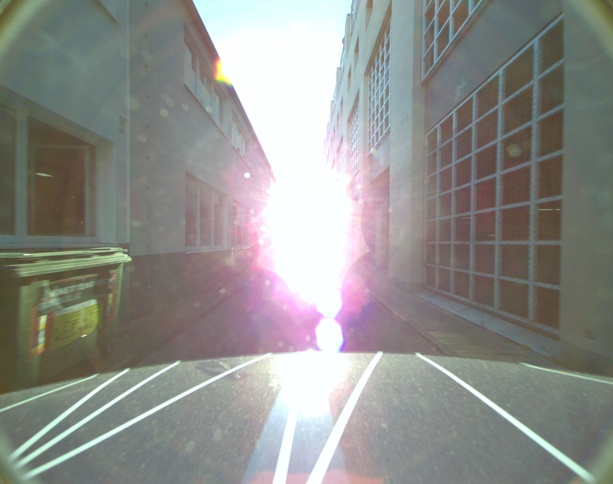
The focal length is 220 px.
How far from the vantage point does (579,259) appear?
233 cm

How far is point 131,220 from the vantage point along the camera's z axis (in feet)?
12.4

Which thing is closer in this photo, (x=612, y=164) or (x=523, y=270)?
(x=612, y=164)

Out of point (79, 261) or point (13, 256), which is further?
point (79, 261)

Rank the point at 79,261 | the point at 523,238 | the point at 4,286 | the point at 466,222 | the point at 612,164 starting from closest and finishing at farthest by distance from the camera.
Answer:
the point at 4,286
the point at 612,164
the point at 79,261
the point at 523,238
the point at 466,222

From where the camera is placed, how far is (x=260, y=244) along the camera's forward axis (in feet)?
54.0

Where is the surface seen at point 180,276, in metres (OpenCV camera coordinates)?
(-3.05, 0.76, 5.16)

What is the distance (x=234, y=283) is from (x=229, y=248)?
1.35 metres

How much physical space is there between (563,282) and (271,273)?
10.6 metres

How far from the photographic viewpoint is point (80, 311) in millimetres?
2180

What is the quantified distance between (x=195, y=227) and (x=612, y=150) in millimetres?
7319

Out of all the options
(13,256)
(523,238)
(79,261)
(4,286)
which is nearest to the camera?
(4,286)

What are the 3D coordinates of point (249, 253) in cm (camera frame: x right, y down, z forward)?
(-302, 49, 1109)

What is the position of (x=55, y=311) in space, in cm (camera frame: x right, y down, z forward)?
(-227, 60, 194)

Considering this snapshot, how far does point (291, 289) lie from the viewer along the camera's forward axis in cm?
777

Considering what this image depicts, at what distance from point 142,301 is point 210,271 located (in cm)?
287

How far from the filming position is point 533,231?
3.13 metres

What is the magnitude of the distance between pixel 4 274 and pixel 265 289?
19.8ft

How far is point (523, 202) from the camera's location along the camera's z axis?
3338mm

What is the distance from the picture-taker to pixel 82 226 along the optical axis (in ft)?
10.8

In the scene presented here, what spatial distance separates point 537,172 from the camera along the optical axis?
3107 mm

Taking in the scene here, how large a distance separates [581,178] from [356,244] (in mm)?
14198

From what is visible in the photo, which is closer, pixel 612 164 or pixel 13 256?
pixel 612 164
